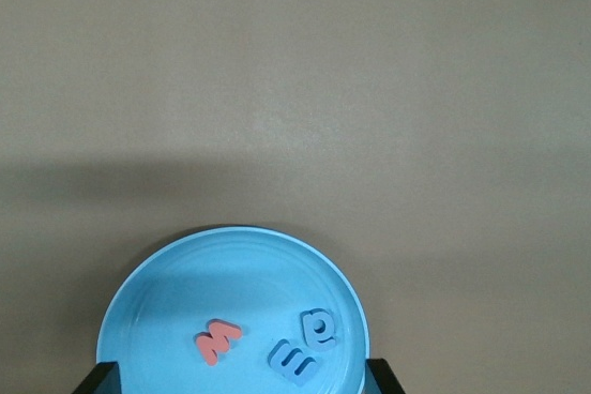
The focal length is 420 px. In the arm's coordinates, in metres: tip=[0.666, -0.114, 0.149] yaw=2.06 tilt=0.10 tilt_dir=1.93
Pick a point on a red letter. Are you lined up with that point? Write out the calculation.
Red letter: at (218, 342)
Where the gripper would land: (233, 269)
Offset right in the picture ≈ -0.012 m
Offset up in the picture ≈ -0.054 m
Picture right, in the arm's axes = (cos(yaw), sin(yaw)) = (cos(2.06), sin(2.06)) = (-0.470, 0.883)
Picture up, in the arm's axes = (-sin(yaw), cos(yaw)) = (-0.883, -0.470)
Move = offset right · picture right + offset up · picture up = -0.012 · (-0.470, 0.883) + (-0.054) · (-0.883, -0.470) = (0.053, 0.015) m
New position = tip + move = (0.666, -0.114) + (0.053, 0.015) = (0.719, -0.099) m
Distance to move = √(0.053² + 0.015²) = 0.055 m
Lined up (within 0.02 m)? 0.055 ≥ 0.02, so no
